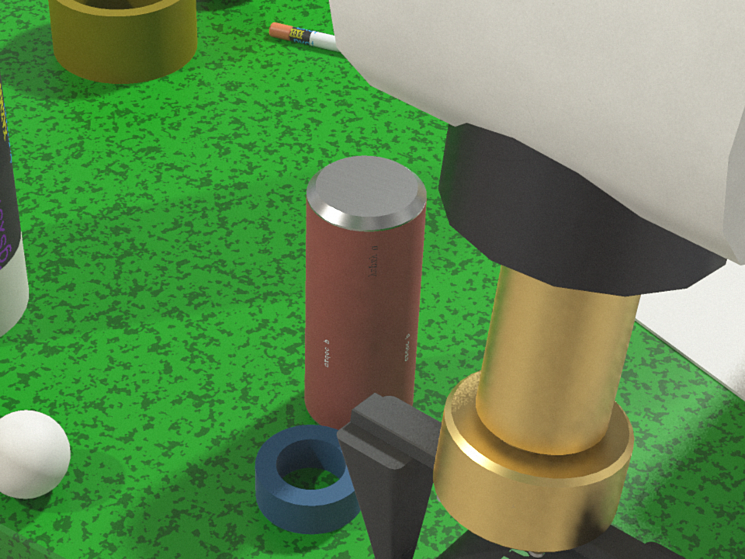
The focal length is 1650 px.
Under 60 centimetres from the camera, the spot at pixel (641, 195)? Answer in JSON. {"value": true}
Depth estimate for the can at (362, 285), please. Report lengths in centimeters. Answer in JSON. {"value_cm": 72.7}
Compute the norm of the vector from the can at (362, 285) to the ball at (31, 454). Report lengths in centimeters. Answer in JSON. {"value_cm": 16.5}
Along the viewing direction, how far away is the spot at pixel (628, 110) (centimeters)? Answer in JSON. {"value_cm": 37.1}
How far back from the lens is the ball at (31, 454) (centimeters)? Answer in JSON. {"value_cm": 73.2}
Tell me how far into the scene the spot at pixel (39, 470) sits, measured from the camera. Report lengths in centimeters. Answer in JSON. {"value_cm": 73.4}
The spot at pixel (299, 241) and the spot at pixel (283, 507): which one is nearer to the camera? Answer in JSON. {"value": "spot at pixel (283, 507)"}
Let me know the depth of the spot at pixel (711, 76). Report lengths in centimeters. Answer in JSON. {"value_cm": 35.6}
